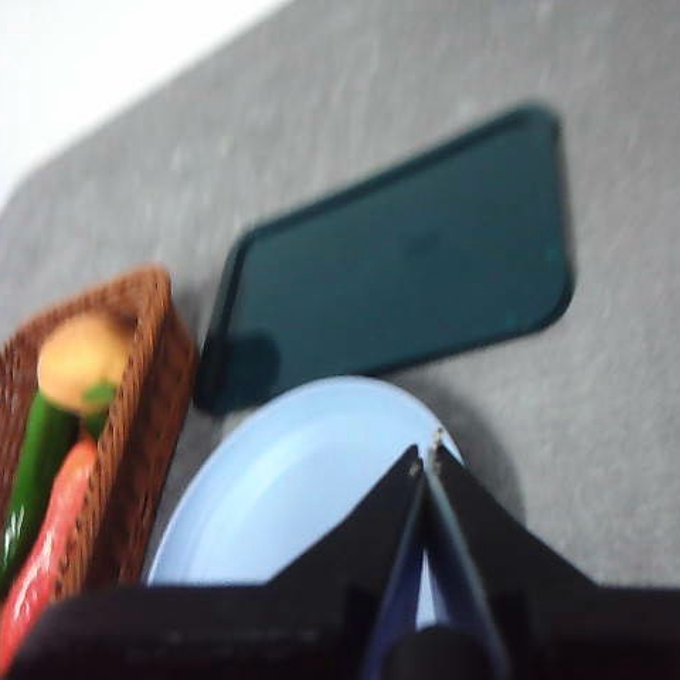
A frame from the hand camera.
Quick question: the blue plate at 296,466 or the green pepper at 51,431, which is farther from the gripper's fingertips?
the green pepper

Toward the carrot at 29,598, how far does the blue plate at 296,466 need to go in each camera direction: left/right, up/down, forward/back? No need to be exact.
167 millimetres left; 85 millimetres down; 32 millimetres forward

